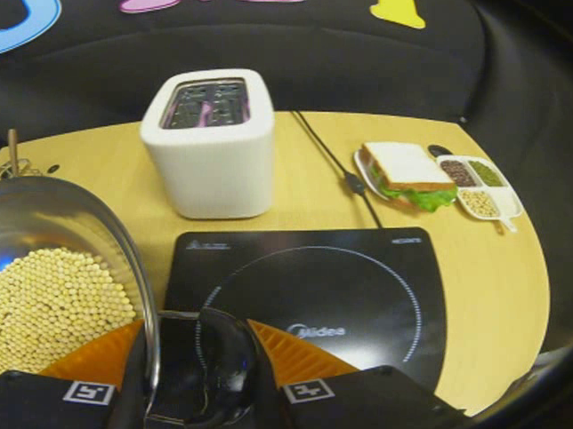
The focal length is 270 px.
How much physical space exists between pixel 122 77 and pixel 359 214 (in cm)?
61.3

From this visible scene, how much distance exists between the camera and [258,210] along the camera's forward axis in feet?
1.045

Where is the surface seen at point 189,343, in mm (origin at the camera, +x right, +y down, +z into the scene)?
(-68, 114, 177)

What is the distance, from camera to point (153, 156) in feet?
0.739

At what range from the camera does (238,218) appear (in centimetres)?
33.2

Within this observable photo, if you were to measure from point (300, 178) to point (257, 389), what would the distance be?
341mm

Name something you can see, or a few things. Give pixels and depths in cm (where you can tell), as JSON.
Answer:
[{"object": "sandwich plate", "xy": [407, 175], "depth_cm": 36.4}, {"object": "black induction cooktop", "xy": [326, 282]}, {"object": "small divided dish", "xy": [478, 190]}, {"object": "white toaster", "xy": [210, 151], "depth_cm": 22.2}]

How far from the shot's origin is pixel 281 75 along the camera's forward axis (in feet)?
1.765

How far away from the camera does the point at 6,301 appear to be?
0.113 metres

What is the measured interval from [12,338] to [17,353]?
0.050ft

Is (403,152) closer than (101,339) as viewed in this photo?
No

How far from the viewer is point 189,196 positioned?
0.283 meters

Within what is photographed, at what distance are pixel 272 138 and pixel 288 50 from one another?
42.0 cm

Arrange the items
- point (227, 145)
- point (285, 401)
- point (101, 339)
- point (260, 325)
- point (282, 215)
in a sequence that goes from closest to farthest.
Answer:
point (285, 401) → point (101, 339) → point (260, 325) → point (227, 145) → point (282, 215)

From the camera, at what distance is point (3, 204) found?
119mm

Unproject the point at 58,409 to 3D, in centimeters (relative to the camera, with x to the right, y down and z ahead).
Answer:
(-5.3, 6.1, 3.1)

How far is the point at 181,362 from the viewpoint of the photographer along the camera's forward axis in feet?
0.545

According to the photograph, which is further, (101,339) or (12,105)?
(12,105)
